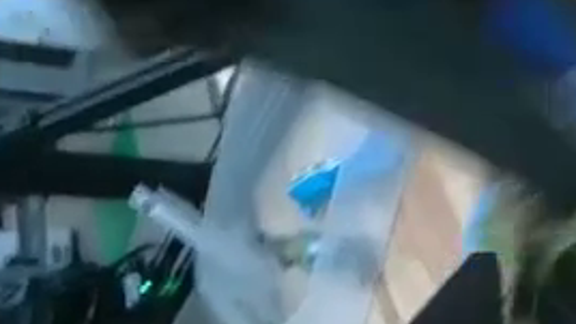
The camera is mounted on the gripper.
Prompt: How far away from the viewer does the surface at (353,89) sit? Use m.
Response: 0.093

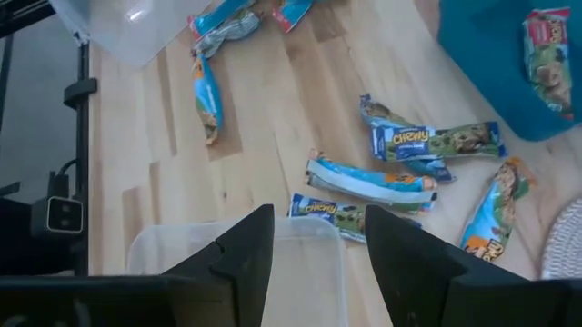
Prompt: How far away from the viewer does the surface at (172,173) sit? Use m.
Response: 0.385

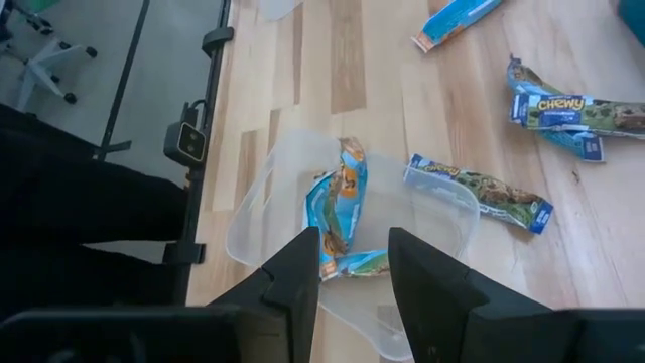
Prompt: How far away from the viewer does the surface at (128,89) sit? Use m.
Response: 2.104

